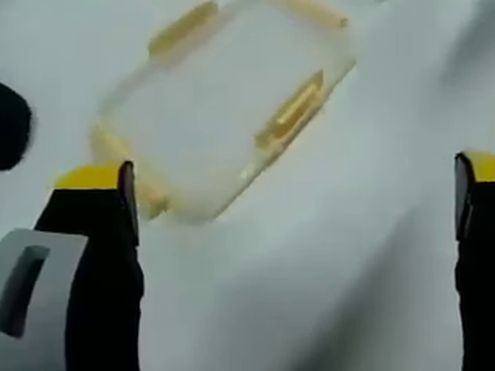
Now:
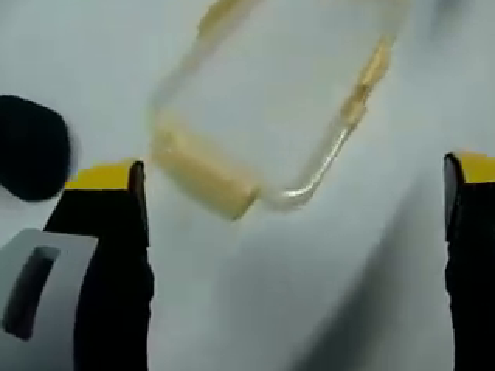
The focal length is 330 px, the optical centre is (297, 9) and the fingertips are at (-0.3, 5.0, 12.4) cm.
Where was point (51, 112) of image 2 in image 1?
[21, 98]
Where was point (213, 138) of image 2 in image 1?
[144, 147]
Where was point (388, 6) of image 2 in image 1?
[339, 50]
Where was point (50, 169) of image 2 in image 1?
[10, 145]
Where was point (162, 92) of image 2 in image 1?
[112, 97]
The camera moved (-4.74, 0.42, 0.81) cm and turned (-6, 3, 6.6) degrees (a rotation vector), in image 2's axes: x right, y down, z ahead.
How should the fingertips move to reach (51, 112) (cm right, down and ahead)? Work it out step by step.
In image 1: (21, 98)
Lens distortion: too large to triangulate
Depth ≈ 16.3 cm
Right of the camera ≈ -16.0 cm
Down from the camera ≈ 6.7 cm
Offset = (right, down, depth) − fingertips = (-16.0, 6.7, 16.3) − (-0.3, 5.0, 12.4) = (-15.7, 1.7, 3.9) cm
Between the fingers? no
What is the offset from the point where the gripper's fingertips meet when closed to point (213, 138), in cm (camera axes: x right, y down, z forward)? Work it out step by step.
In image 1: (144, 147)
Lens distortion: too large to triangulate
Depth ≈ 17.3 cm
Right of the camera ≈ -4.7 cm
Down from the camera ≈ 7.4 cm
Offset = (right, down, depth) − fingertips = (-4.7, 7.4, 17.3) − (-0.3, 5.0, 12.4) = (-4.4, 2.4, 4.9) cm
Between the fingers? no
